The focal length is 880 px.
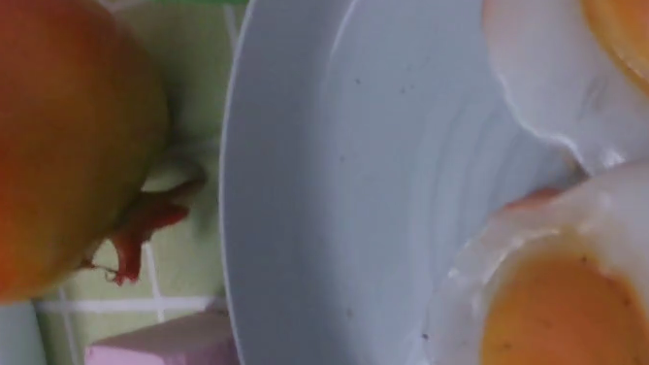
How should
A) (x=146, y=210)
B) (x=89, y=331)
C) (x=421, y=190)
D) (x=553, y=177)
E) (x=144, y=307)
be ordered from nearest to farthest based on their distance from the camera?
1. (x=553, y=177)
2. (x=421, y=190)
3. (x=146, y=210)
4. (x=144, y=307)
5. (x=89, y=331)

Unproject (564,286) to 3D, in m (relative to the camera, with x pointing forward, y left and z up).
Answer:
(0.140, -0.039, -0.017)

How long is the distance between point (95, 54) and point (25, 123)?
0.02m

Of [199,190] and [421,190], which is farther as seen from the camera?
[199,190]

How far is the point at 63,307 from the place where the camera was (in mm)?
290

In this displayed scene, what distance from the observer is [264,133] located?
18.9 cm

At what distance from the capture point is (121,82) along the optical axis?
19.9cm

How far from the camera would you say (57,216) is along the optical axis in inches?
7.66

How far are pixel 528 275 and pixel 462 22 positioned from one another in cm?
5.2

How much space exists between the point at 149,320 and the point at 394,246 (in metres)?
0.10

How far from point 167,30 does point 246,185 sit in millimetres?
63

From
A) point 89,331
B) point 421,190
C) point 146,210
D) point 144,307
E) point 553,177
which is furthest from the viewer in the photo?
point 89,331

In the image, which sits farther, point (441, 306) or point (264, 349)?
point (264, 349)

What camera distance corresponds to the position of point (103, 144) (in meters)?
0.20

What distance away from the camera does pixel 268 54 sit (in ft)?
0.60

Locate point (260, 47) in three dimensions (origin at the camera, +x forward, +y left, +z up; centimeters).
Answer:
(18.3, 1.3, 2.7)

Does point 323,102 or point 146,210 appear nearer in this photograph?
point 323,102

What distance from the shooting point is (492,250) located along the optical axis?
0.15m

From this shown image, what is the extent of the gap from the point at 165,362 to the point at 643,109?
11.3 cm

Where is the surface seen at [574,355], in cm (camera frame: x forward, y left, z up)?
(13.6, -4.0, -2.8)

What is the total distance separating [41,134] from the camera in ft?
0.61

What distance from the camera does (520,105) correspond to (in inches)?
6.19

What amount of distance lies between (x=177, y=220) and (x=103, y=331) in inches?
3.01
